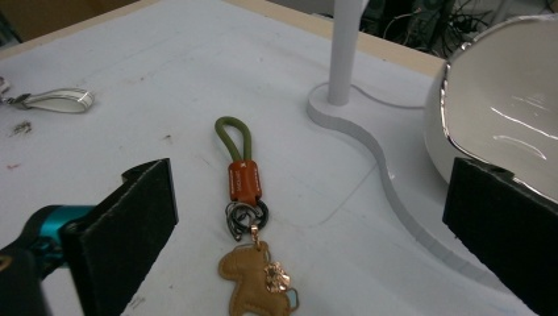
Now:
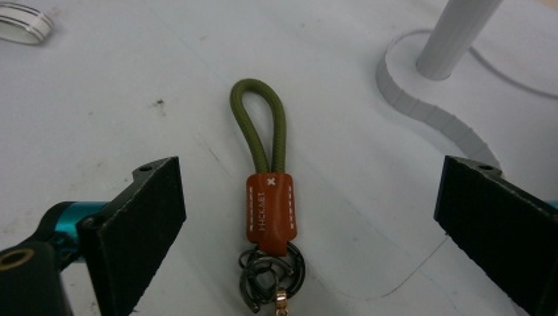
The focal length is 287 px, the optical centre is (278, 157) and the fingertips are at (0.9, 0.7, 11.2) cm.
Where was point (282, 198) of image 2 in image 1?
[250, 173]
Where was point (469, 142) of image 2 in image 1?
[363, 137]
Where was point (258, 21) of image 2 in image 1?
[230, 87]
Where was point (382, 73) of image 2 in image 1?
[308, 106]
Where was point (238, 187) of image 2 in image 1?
[223, 176]
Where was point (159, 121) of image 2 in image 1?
[168, 147]
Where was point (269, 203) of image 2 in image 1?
[243, 177]
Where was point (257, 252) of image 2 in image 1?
[237, 203]
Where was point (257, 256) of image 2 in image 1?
[237, 206]
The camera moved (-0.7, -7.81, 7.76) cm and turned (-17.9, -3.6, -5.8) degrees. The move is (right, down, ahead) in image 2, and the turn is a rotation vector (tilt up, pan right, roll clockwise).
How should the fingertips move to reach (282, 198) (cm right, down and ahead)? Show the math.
Match in image 1: (250, 173)
Lens distortion: small
Without the rotation = (250, 173) rotated by (17.9, 3.6, 5.8) degrees = (271, 80)
Disparity in y = 80 - 198 = -118 px
Pixels from centre = 80 - 157 = -77 px
Depth = (focal length · move down - pixels from centre · move ahead) / disparity = (287 · (-7.81) - (-77) · 7.76) / (-118) = (-2241.47 - (-597.52)) / (-118) = -1643.95 / (-118) = 13.9 cm
Right of the camera = (x - centre x) · depth / focal length = (282 - 278) · 13.9 / 287 = 0.2 cm
Down from the camera = (y - centre y) · depth / focal length = (198 - 157) · 13.9 / 287 = 2.0 cm
Offset = (right, down, depth) - fingertips = (0.2, 2.0, 13.9) - (0.9, 0.7, 11.2) = (-0.7, 1.3, 2.7) cm
Between the fingers? no
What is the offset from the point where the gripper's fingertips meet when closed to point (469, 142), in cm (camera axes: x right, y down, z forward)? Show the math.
Match in image 1: (363, 137)
Lens distortion: small
Without the rotation = (363, 137) rotated by (17.9, 3.6, 5.8) degrees = (397, 51)
Disparity in y = 51 - 142 = -91 px
Pixels from centre = 51 - 157 = -106 px
Depth = (focal length · move down - pixels from centre · move ahead) / disparity = (287 · (-7.81) - (-106) · 7.76) / (-91) = (-2241.47 - (-822.56)) / (-91) = -1418.91 / (-91) = 15.6 cm
Right of the camera = (x - centre x) · depth / focal length = (469 - 278) · 15.6 / 287 = 10.4 cm
Down from the camera = (y - centre y) · depth / focal length = (142 - 157) · 15.6 / 287 = -0.8 cm
Offset = (right, down, depth) - fingertips = (10.4, -0.8, 15.6) - (0.9, 0.7, 11.2) = (9.5, -1.5, 4.4) cm
Between the fingers? no
